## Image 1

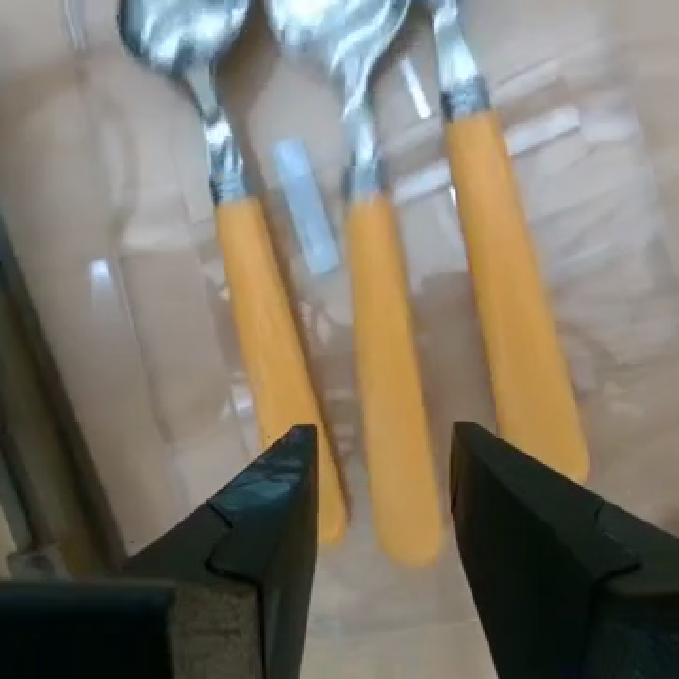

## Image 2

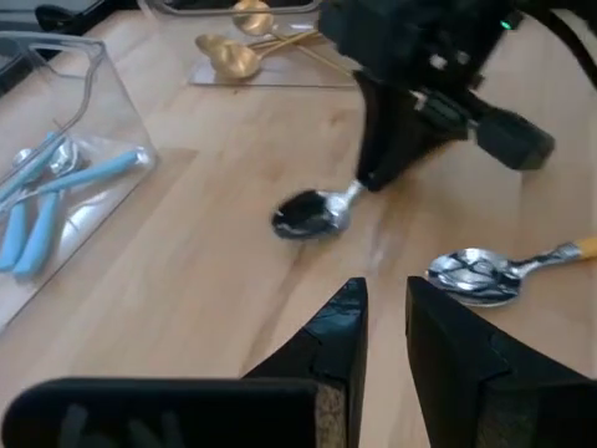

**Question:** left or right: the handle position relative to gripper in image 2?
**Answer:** left

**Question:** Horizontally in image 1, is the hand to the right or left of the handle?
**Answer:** left

